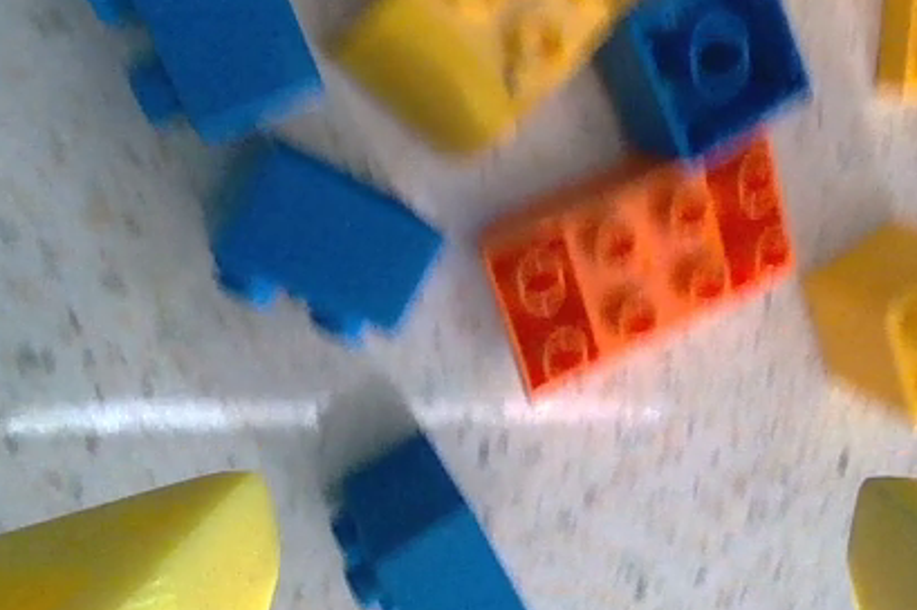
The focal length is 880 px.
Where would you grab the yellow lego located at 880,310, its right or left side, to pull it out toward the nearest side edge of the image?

right

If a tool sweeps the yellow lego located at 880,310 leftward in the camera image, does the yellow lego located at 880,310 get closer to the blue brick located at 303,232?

yes

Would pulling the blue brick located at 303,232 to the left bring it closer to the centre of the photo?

no

